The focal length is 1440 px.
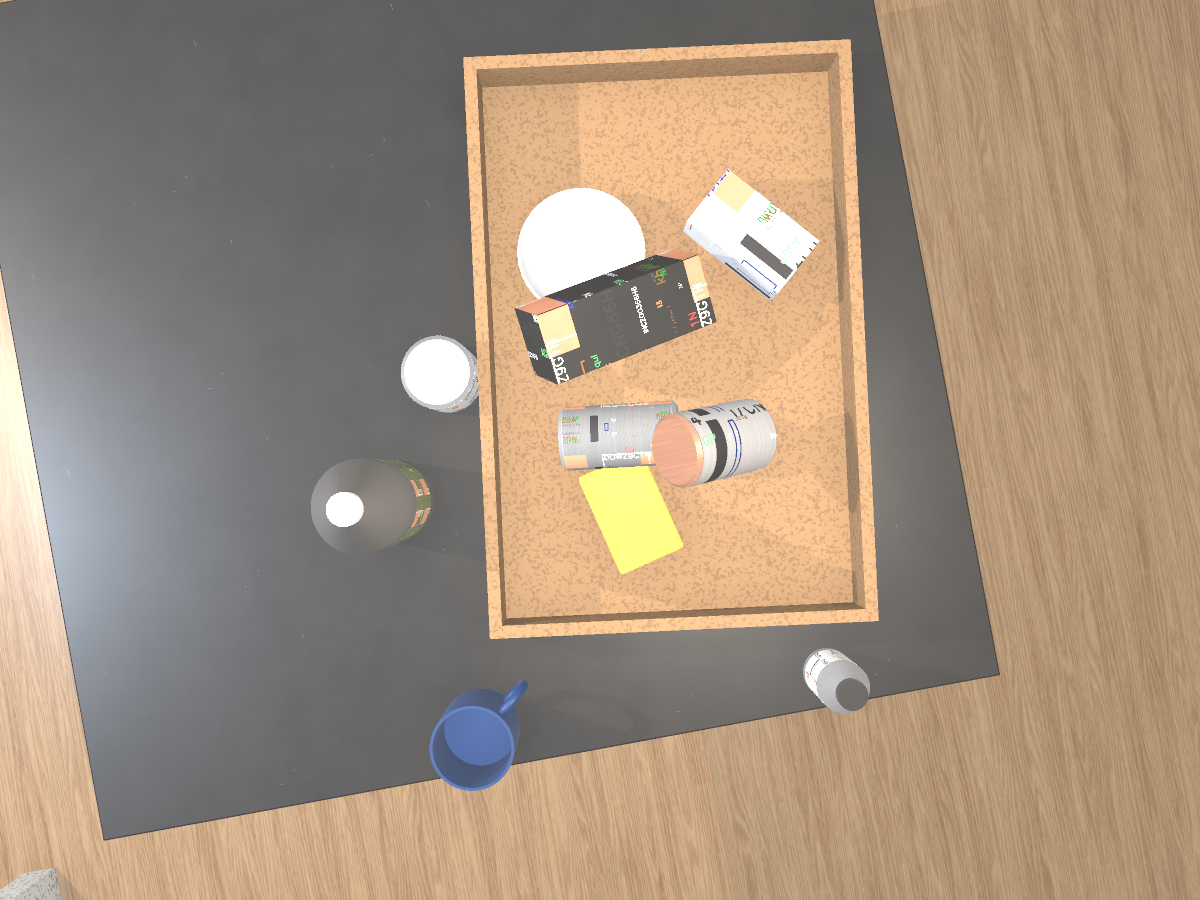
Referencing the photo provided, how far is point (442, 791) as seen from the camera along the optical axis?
7.830 feet

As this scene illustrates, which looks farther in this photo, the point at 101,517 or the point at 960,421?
the point at 960,421

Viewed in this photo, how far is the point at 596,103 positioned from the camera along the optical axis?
1.55 m

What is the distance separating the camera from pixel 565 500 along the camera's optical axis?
61.04 inches

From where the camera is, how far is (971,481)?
2392mm

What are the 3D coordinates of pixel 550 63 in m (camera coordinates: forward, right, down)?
(1.483, -0.051, -0.399)

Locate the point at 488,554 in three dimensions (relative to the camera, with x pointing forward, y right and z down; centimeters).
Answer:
(147.8, -11.5, 10.7)

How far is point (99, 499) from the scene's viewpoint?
1.55 meters

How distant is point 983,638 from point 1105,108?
122.4cm

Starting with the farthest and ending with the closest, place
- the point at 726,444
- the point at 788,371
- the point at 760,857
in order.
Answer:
the point at 760,857 → the point at 788,371 → the point at 726,444

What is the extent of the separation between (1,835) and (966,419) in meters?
1.75

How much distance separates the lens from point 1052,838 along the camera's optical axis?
2.39 meters

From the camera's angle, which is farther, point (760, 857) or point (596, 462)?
point (760, 857)

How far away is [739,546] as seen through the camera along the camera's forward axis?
5.085 ft

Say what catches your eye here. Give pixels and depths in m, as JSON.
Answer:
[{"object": "can", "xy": [440, 374], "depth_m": 1.445}, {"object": "bowl", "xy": [576, 240], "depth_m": 1.549}]

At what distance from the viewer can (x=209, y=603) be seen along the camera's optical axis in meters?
1.55

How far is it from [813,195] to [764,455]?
0.31 m

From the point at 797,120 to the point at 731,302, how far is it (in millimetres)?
210
